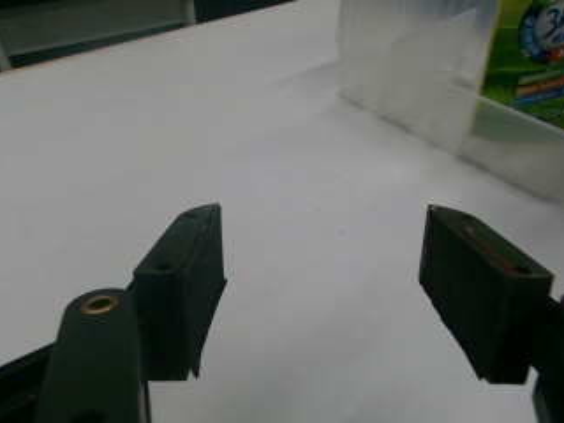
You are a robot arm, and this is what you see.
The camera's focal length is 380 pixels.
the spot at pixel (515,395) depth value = 167 millimeters
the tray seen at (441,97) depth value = 274 millimeters
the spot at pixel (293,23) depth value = 484 millimeters
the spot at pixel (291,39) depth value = 446 millimeters
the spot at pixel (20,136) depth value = 294 millimeters
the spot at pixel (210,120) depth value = 318 millimeters
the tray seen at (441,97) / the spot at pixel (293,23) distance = 281 millimeters
